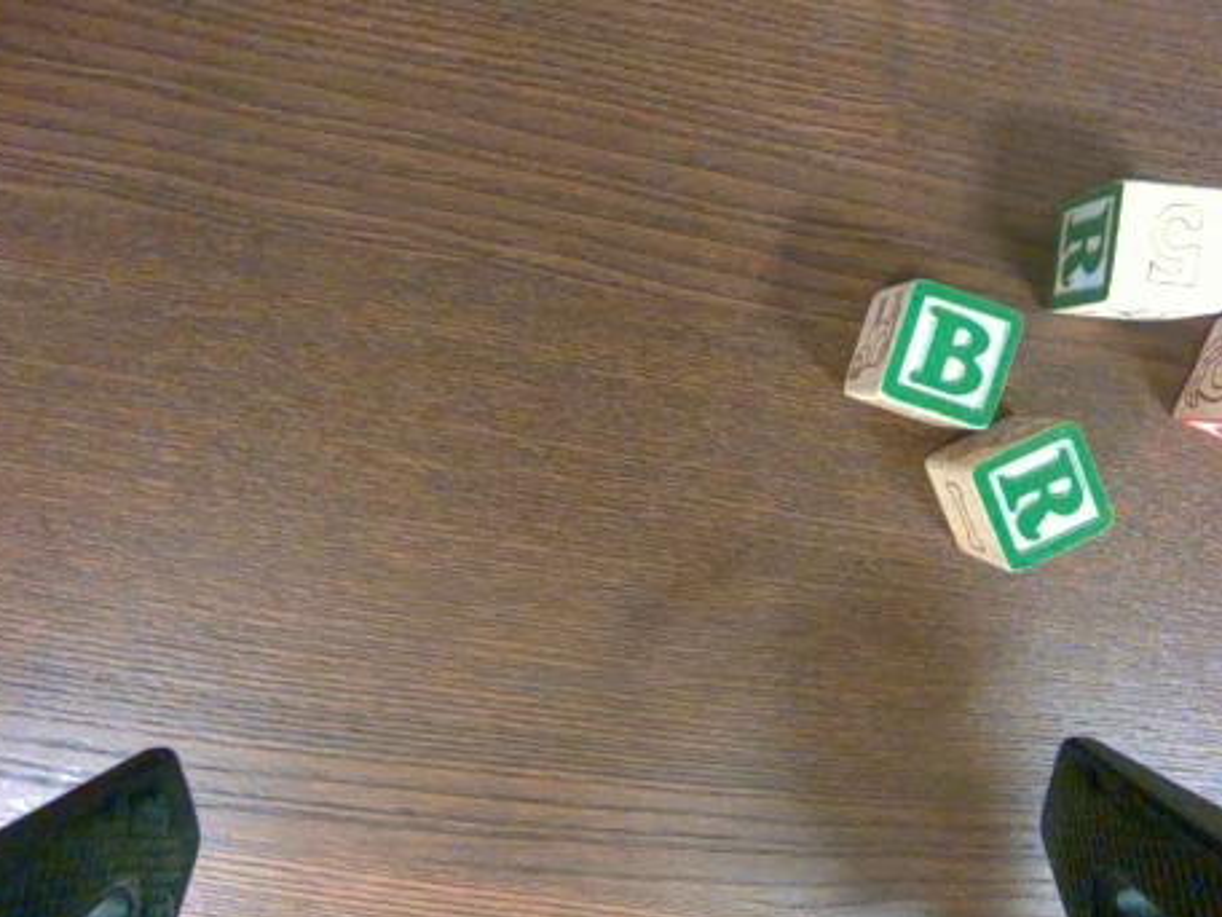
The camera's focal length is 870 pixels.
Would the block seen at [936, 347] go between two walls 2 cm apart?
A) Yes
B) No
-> B)
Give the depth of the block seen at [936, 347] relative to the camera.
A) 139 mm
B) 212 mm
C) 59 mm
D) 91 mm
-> B)
